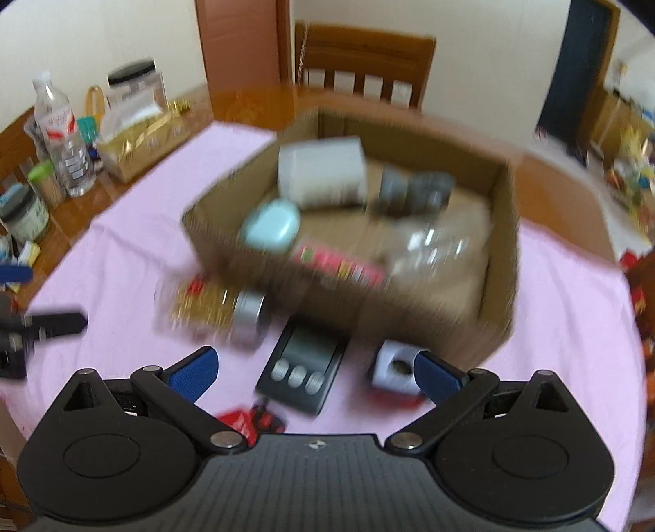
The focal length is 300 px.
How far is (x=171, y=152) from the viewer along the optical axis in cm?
42.3

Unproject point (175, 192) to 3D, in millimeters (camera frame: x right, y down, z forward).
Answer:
(-186, -116, 358)

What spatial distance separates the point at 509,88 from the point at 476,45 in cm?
33.8

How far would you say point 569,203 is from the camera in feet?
1.226

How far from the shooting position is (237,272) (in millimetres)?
240

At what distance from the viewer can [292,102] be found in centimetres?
52.1

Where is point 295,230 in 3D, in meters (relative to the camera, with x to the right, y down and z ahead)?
(-0.020, -0.046, 0.274)

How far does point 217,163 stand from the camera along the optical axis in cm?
39.5

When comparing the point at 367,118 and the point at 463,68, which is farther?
the point at 463,68

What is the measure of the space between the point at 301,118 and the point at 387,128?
0.342ft

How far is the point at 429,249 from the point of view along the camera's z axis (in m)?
0.217

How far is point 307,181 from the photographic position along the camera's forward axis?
27.5 centimetres

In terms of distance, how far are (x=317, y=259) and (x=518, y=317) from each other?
207mm

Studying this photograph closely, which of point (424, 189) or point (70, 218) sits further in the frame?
point (70, 218)

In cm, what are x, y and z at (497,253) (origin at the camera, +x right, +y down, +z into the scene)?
(16.6, -2.6, 24.5)

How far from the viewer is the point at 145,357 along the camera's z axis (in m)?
0.233

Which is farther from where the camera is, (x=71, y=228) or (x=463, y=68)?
(x=463, y=68)

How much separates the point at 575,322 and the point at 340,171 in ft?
0.987

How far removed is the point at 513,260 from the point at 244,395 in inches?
9.04

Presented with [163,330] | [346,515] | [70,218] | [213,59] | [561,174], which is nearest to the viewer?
[346,515]

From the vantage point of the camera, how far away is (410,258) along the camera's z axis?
21.9cm

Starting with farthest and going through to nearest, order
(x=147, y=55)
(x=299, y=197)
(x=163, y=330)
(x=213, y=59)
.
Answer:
(x=213, y=59) > (x=147, y=55) > (x=299, y=197) > (x=163, y=330)

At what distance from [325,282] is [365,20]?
81.79 inches
